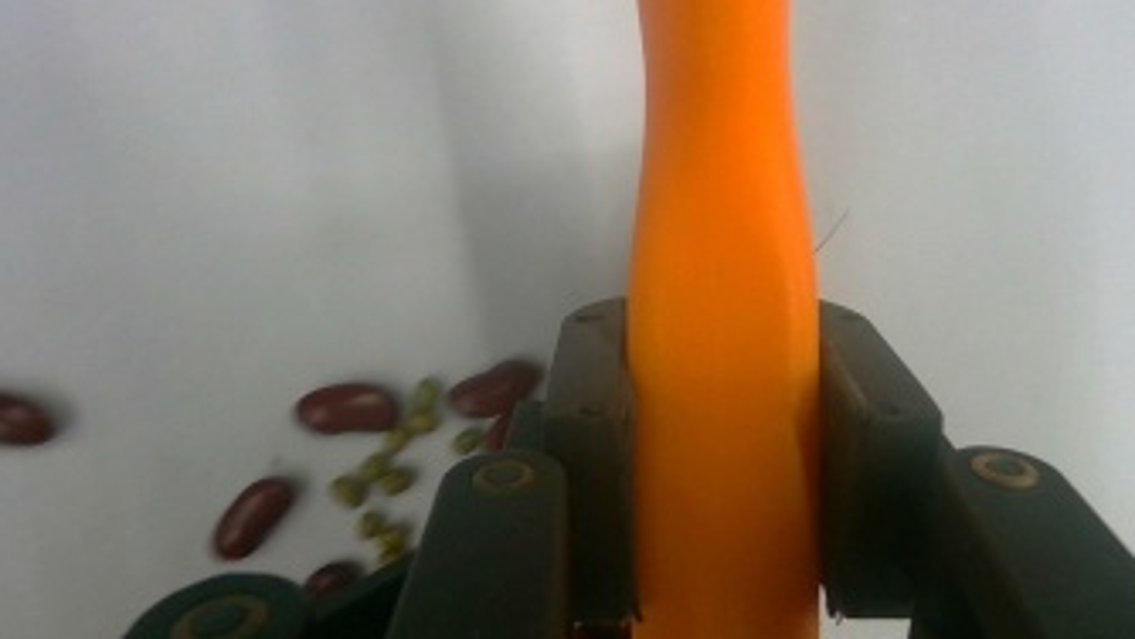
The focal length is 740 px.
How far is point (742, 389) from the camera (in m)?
0.071
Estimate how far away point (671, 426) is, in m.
0.072
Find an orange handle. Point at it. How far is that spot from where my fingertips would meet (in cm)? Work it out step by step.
Where the fingertips would meet: pixel (712, 427), depth: about 11.2 cm
Orange handle: pixel (722, 266), depth: about 7.2 cm
Forward = object depth - fingertip depth = 7.2 - 11.2 = -4.0 cm
Right of the fingertips: about -0.2 cm
Down from the fingertips: about -1.9 cm
Straight-line distance = sqrt(forward^2 + right^2 + down^2) = sqrt((-4.0)^2 + (-0.2)^2 + (-1.9)^2) = 4.4 cm
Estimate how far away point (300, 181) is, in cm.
11.8
